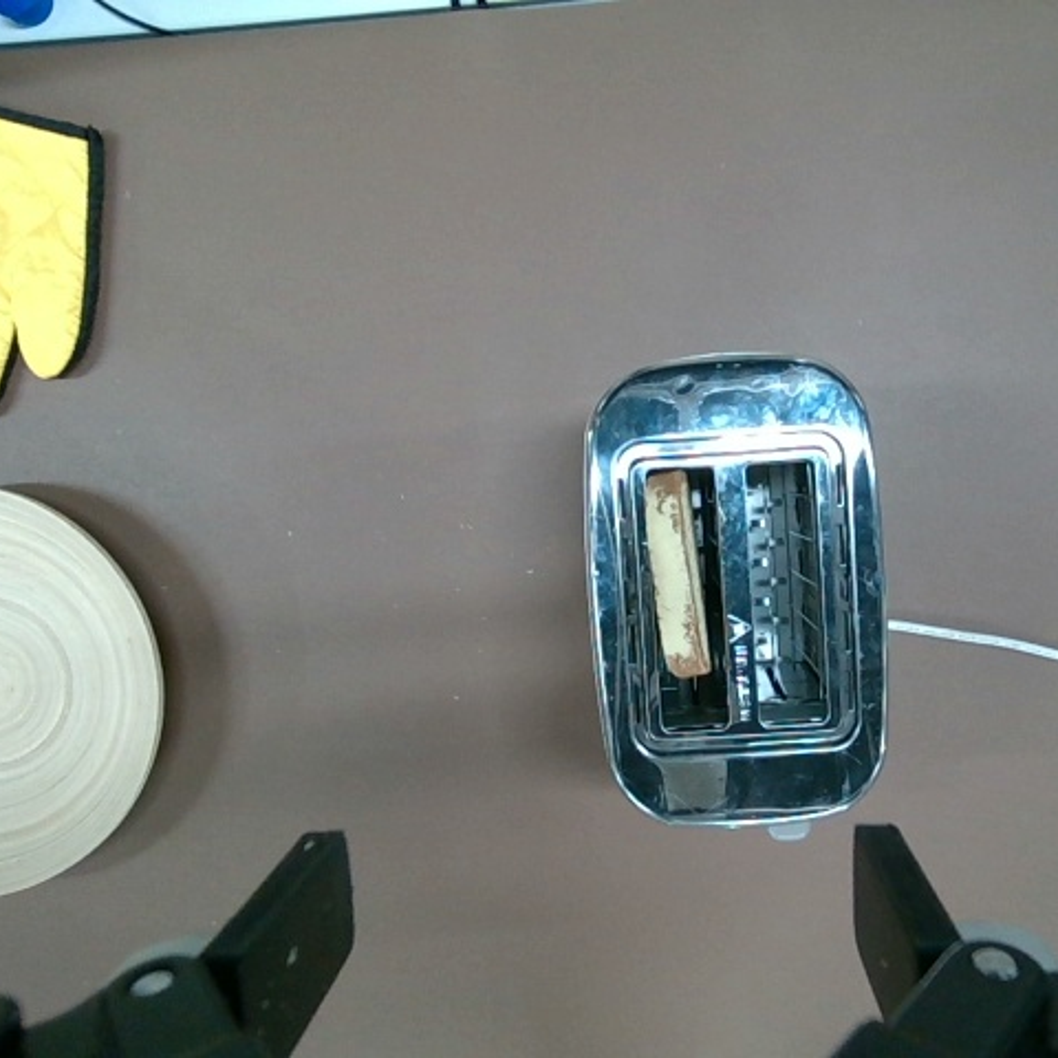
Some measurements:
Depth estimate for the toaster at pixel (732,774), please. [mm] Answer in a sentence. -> The distance between the lens and the toaster at pixel (732,774) is 451 mm.
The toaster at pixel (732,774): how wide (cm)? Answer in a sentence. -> Measured across, the toaster at pixel (732,774) comes to 15.6 cm.
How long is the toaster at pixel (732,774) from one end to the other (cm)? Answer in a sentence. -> From one end to the other, the toaster at pixel (732,774) is roughly 25.0 cm.
